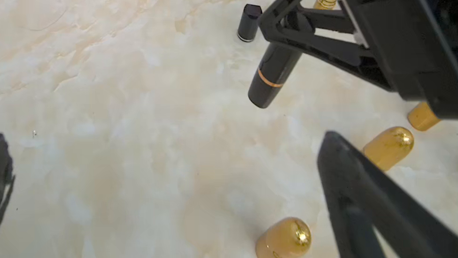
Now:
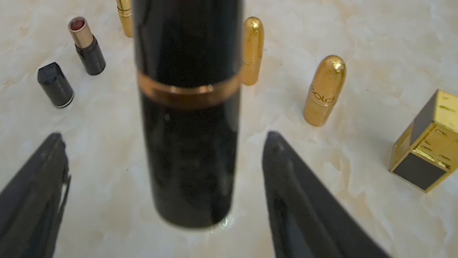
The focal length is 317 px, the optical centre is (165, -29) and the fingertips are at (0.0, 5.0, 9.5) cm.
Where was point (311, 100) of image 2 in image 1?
out of view
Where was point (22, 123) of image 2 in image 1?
[211, 32]
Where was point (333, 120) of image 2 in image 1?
out of view
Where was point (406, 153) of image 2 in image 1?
out of view
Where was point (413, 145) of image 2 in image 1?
out of view
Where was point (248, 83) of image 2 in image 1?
[418, 126]
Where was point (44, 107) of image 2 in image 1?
[230, 32]
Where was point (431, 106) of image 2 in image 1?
out of view
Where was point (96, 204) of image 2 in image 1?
[255, 122]
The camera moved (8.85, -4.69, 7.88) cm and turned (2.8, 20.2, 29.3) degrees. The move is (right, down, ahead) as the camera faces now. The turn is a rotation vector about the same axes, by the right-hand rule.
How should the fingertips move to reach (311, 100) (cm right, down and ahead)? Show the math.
Same point in image 1: out of view, so can't triangulate
Depth by eye ≈ 24.1 cm
Right of the camera ≈ 11.1 cm
Down from the camera ≈ 9.2 cm
From the fingertips = (right, down, depth) − fingertips = (11.1, 9.2, 24.1) − (0.0, 5.0, 9.5) = (11.1, 4.2, 14.6) cm
Is that point where the fingertips would close? no
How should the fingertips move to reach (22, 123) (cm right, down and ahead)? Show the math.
Same point in image 1: (211, 32)
Lens distortion: small
With the camera's turn undone = (211, 32) rotated by (-2.8, -20.2, -29.3) degrees = (131, 45)
Shift in x = 131 − 22 = 109 px
Pixels from centre = 131 − 165 = -34 px
Depth = (focal length × move right − pixels from centre × move ahead) ÷ shift = (317 × 8.85 − (-34) × 7.88) ÷ 109 = (2805.45 − (-267.92)) ÷ 109 = 3073.37 ÷ 109 = 28.2 cm
Right of the camera ≈ -12.8 cm
Down from the camera ≈ 12.7 cm
From the fingertips = (right, down, depth) − fingertips = (-12.8, 12.7, 28.2) − (0.0, 5.0, 9.5) = (-12.8, 7.7, 18.7) cm
Is that point where the fingertips would close? no
